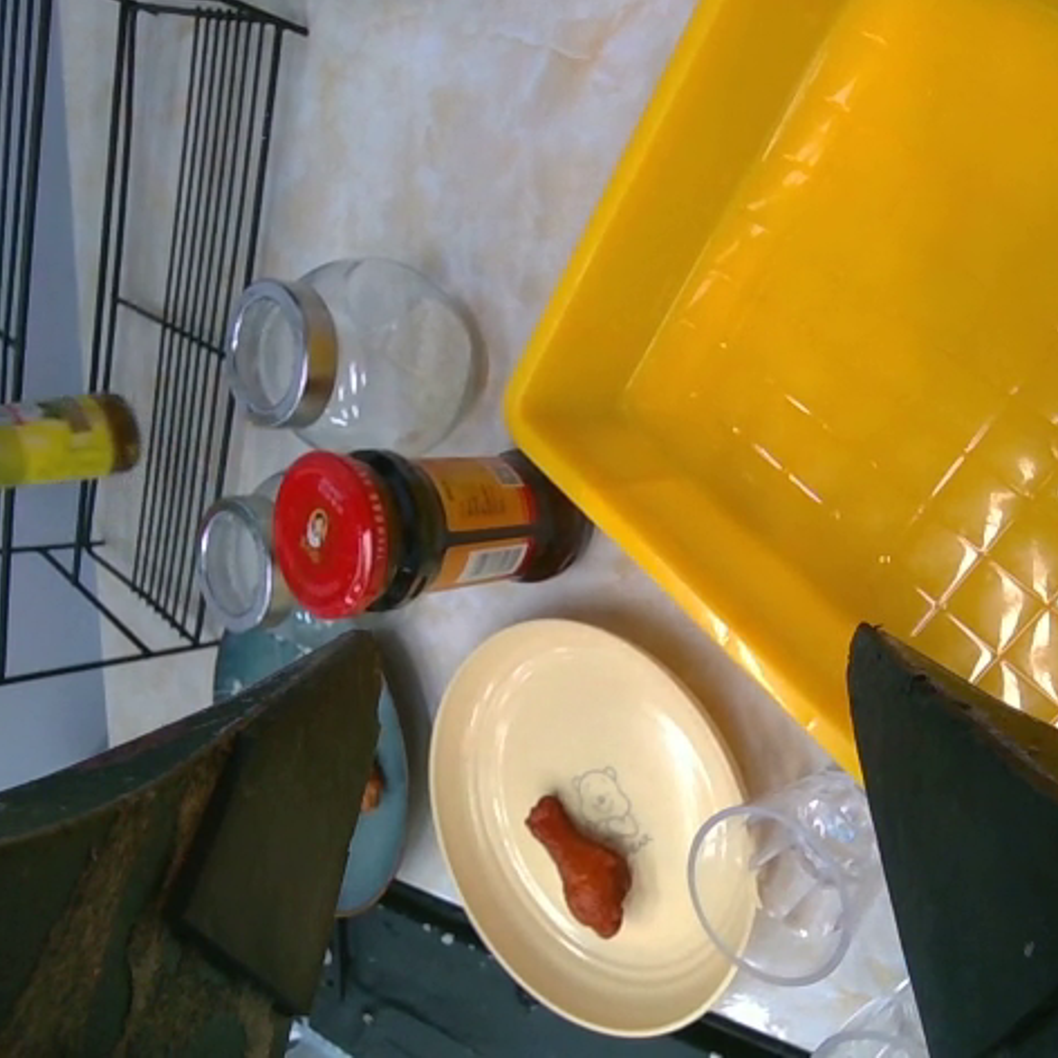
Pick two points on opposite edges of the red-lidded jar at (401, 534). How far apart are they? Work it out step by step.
Actual size: about 14.3 cm
Edge pixels: (274, 534), (590, 534)
Size in the image = 590 - 274 = 316 px
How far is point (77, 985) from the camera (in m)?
0.07
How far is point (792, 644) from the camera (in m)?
0.32
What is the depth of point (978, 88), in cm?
30.9
